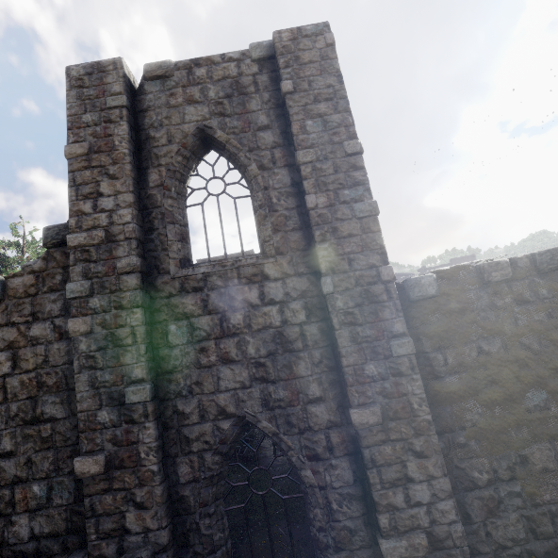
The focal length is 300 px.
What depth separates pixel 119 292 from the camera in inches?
223

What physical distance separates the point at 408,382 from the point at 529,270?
3.33 metres

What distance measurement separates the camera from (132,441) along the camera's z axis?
521cm

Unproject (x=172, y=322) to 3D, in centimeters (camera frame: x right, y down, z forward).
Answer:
(-203, 84, 585)

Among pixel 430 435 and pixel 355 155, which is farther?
pixel 355 155

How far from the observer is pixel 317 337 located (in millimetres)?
5717

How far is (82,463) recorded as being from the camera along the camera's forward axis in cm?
512

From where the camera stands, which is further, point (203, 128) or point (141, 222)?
point (203, 128)

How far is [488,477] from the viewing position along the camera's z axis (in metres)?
5.23

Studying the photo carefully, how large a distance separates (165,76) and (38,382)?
6.93 m

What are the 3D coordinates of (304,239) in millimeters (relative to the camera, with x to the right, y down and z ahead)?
(528, -797, 6080)

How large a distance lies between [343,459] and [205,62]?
882 centimetres

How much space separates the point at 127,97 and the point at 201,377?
6.18 metres

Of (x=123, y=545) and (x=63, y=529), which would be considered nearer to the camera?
(x=123, y=545)

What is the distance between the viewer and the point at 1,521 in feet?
17.9

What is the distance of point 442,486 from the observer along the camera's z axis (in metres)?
4.94

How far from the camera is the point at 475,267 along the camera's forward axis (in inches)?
230

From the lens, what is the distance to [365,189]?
19.3ft

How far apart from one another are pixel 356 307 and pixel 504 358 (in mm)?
2923

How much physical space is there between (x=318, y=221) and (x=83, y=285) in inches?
180

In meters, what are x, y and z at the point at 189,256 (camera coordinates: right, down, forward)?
(-1.88, -0.47, 6.40)
